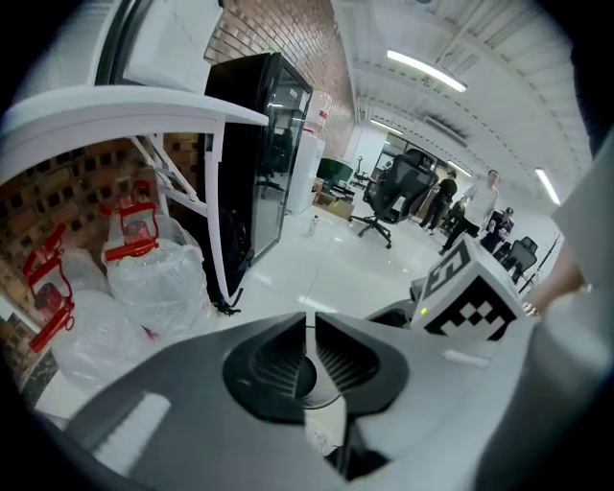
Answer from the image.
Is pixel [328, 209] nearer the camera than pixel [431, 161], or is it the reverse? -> Pixel [431, 161].
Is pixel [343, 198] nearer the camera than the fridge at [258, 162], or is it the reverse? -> The fridge at [258, 162].
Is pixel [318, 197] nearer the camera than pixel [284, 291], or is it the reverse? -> Pixel [284, 291].
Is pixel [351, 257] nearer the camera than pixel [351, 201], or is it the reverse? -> Pixel [351, 257].
